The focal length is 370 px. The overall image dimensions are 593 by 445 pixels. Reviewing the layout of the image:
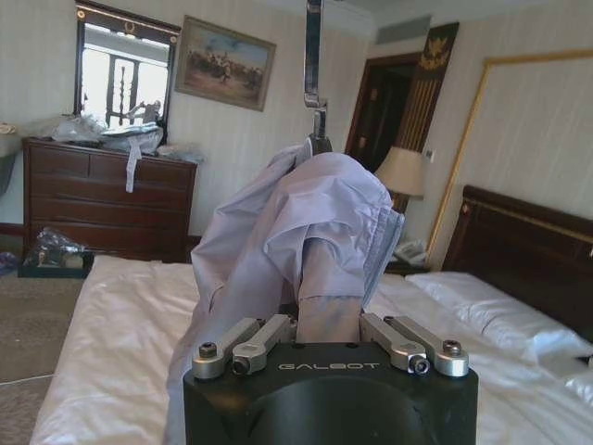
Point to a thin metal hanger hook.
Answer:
(314,65)

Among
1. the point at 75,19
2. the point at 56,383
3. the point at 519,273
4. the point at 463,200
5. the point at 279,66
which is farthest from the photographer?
the point at 279,66

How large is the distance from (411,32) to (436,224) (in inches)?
67.19

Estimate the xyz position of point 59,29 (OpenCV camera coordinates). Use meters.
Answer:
(-1.798, -1.496, 2.732)

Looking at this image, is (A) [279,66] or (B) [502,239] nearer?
(B) [502,239]

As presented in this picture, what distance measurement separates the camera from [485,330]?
67.92 inches

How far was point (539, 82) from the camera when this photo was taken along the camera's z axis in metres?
2.053

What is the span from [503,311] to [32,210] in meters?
3.118

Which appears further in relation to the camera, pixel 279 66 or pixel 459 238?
pixel 279 66

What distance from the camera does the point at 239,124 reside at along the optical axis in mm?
3482

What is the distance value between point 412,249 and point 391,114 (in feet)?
5.949

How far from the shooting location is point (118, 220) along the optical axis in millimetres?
2876

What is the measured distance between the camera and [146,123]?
119.67 inches

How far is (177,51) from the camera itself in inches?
121.04

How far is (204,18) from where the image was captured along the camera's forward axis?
10.093ft

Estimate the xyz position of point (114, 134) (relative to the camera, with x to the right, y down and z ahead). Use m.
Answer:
(-1.385, -0.698, 2.740)

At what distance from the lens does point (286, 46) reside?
11.168 feet

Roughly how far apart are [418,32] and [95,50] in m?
2.608
